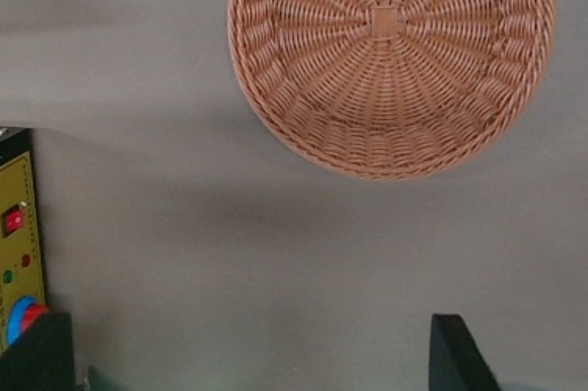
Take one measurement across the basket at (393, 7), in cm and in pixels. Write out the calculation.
True span: about 29.0 cm
Edges: (229, 16), (554, 16)
Apparent span = 554 - 229 = 325 px
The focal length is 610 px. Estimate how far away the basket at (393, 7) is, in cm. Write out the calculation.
Depth = focal length * true span / apparent span = 610 * 29.0 / 325 = 54.4 cm
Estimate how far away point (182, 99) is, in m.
0.640
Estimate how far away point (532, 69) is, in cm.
54.6
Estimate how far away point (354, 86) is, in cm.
60.6
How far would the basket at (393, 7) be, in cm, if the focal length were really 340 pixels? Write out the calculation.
Depth = focal length * true span / apparent span = 340 * 29.0 / 325 = 30.3 cm
